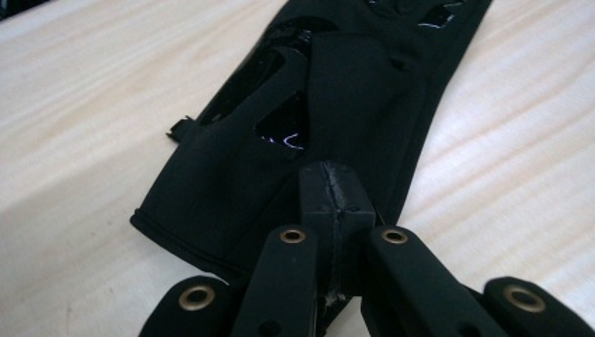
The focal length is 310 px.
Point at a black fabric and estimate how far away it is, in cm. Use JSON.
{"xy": [341, 76], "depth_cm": 11.8}
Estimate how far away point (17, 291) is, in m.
0.120
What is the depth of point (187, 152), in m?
0.105
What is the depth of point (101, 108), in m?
0.157
